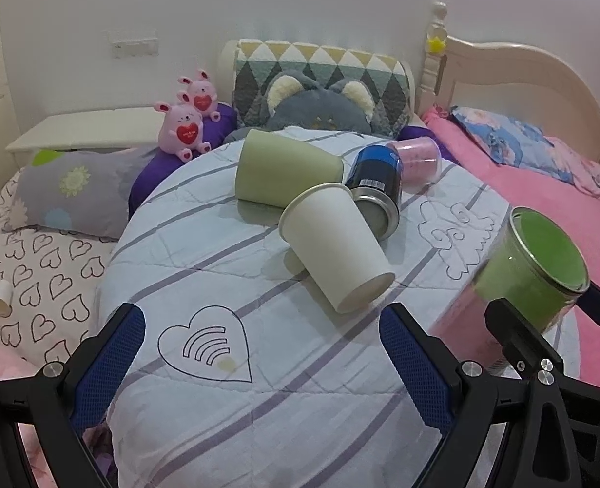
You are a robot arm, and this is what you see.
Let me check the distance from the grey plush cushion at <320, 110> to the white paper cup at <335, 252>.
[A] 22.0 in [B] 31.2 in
B
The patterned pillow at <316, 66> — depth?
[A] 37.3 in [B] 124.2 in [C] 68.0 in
A
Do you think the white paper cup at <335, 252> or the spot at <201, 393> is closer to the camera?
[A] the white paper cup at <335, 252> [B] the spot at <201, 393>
B
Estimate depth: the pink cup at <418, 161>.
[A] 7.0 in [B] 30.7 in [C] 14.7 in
C
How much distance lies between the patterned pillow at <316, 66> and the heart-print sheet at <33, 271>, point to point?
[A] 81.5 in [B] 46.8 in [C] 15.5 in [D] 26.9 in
B
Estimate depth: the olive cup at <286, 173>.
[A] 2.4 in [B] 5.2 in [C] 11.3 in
C
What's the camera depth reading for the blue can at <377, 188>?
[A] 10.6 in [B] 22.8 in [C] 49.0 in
A
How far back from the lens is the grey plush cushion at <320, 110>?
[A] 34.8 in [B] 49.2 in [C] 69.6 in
A
